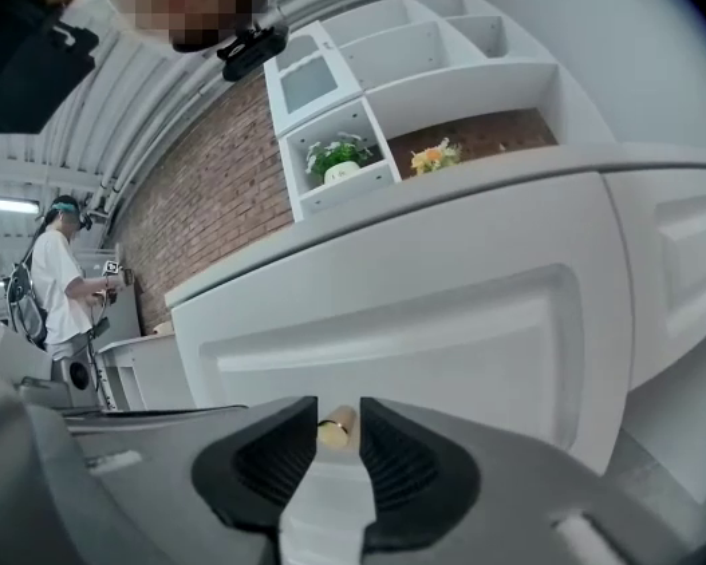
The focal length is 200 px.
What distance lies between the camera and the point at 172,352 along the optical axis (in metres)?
0.549

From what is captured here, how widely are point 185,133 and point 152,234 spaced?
0.963 meters

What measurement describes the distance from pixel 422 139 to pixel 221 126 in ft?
4.421

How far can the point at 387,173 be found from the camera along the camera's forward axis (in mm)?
493

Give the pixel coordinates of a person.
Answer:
(52, 287)

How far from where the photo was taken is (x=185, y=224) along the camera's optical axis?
1.130m

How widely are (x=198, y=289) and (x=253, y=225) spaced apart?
92.8cm

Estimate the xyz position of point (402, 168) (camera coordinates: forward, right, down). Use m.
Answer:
(0.738, 0.199, -0.450)

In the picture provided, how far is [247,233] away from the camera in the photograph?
963 mm

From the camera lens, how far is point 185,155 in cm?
117.4

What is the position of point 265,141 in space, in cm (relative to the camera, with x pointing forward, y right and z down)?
(94.3, -46.7, -79.7)

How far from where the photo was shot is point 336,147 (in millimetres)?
532

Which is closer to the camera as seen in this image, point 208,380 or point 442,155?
point 208,380

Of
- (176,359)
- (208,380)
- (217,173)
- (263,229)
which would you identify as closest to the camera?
(208,380)

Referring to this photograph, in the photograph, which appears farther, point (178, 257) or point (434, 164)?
point (178, 257)

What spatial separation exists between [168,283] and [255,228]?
99.4cm

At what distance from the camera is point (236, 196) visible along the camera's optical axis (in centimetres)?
98.9

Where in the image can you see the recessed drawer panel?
(442, 342)

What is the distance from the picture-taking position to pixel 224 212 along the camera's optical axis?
1015 mm
